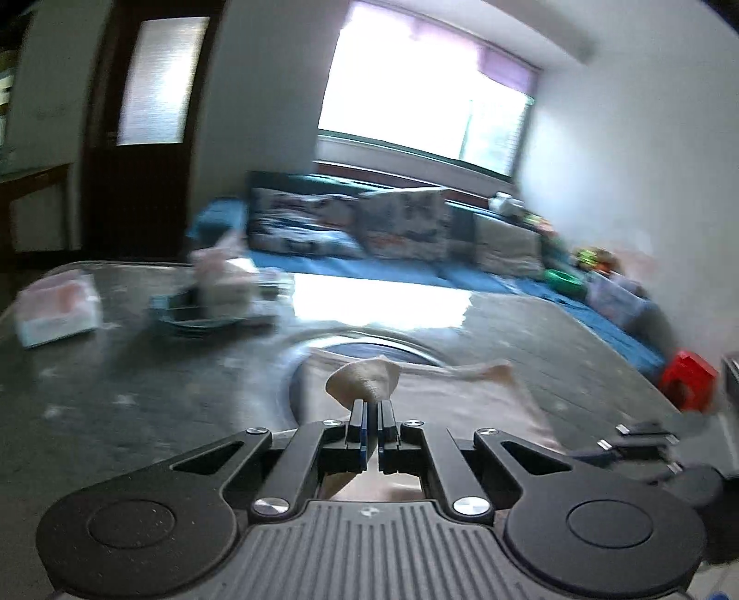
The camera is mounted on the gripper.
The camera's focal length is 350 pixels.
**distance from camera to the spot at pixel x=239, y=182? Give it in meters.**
It's 1.89 m away.

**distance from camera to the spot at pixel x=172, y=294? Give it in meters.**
It's 0.42 m away.

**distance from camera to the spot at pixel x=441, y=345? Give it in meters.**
It's 0.52 m away.

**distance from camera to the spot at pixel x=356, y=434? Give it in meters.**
It's 0.11 m away.

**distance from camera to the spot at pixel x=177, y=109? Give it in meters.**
It's 1.77 m away.

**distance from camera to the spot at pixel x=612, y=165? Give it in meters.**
It's 2.00 m away.

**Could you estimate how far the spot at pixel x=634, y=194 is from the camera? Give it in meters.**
It's about 1.85 m away.

